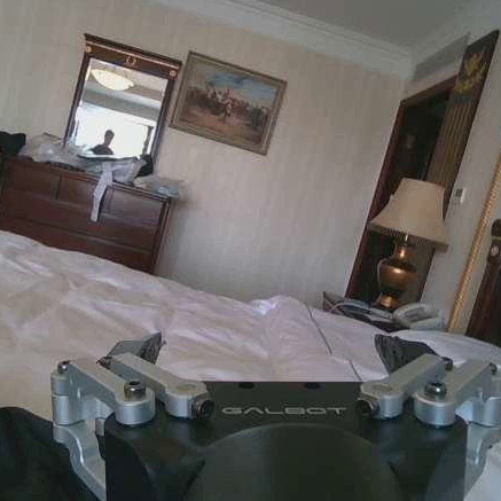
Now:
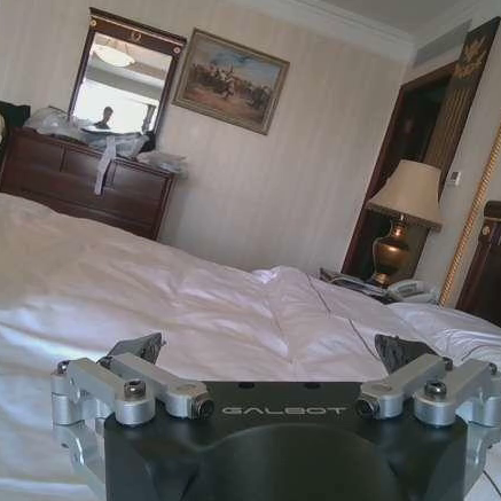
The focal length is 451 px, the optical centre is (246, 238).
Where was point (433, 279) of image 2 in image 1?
[441, 302]
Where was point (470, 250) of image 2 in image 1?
[479, 271]
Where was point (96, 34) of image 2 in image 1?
[92, 60]
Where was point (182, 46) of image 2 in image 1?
[178, 69]
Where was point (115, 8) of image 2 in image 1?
[109, 34]
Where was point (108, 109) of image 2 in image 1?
[109, 132]
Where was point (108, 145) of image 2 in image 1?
[104, 170]
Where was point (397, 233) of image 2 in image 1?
[401, 254]
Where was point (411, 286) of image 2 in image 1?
[418, 309]
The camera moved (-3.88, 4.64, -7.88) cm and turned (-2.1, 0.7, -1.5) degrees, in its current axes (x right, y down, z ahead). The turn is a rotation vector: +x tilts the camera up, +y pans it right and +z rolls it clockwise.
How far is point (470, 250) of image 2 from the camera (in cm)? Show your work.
Match in image 1: (479, 271)
Lens distortion: small
Corrected for the turn = (479, 271) rotated by (2.1, -0.7, 1.5) degrees = (471, 260)
Shift in y = 260 - 250 = 10 px
Pixels from centre = 260 - 238 = 22 px
Depth = (focal length × move down - pixels from centre × move ahead) / shift = (451 × 4.64 - 22 × (-7.88)) / 10 = (2092.64 - (-173.36)) / 10 = 2266 / 10 = 226.6 cm
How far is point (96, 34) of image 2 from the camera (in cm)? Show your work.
Match in image 1: (92, 60)
Lens distortion: small
Corrected for the turn = (92, 60) rotated by (2.1, -0.7, 1.5) degrees = (88, 36)
Shift in x = 88 - 96 = -8 px, too small to triangulate
Estimated depth ≈ 346.2 cm
